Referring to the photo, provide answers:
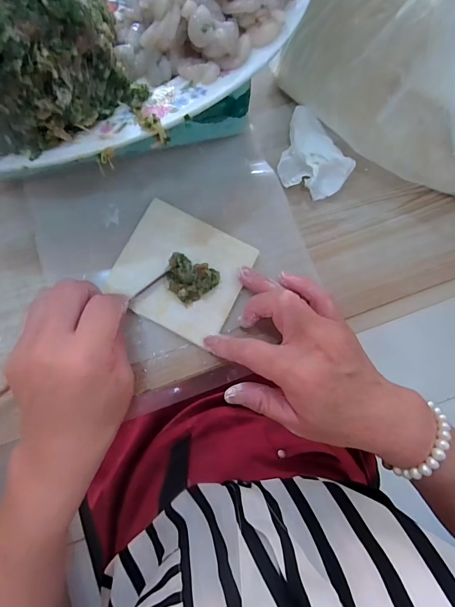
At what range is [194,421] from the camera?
1.563 ft

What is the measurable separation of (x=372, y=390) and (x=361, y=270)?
10.1 centimetres

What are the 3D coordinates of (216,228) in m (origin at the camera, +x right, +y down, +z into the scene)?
(-0.009, -0.063, 0.300)

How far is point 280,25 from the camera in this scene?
0.705ft

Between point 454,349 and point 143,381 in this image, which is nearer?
point 143,381

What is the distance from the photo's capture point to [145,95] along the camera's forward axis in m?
0.216

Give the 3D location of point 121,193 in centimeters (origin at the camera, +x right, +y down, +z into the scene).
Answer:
(-9.0, -9.3, 30.6)

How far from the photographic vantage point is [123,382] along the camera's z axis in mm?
233

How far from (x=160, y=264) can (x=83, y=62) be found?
0.139 metres

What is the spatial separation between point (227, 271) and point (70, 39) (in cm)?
17.3

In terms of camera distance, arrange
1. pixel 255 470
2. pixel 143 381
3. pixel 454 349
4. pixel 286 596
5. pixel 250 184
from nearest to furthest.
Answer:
1. pixel 286 596
2. pixel 143 381
3. pixel 250 184
4. pixel 255 470
5. pixel 454 349

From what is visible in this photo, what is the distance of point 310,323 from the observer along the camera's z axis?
25.2 cm

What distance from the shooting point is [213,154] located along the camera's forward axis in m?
0.318

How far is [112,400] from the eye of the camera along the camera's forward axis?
224mm

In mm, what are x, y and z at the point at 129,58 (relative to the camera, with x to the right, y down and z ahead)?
(-63, -157, 230)

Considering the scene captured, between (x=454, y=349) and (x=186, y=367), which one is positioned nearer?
(x=186, y=367)

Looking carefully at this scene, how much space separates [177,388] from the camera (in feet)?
0.918

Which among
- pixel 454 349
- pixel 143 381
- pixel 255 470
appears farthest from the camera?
pixel 454 349

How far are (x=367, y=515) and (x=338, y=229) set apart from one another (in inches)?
8.71

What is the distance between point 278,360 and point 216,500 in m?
0.136

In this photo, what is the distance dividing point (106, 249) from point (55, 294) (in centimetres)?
7.9

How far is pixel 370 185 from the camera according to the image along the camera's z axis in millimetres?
315

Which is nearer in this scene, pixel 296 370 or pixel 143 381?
pixel 296 370
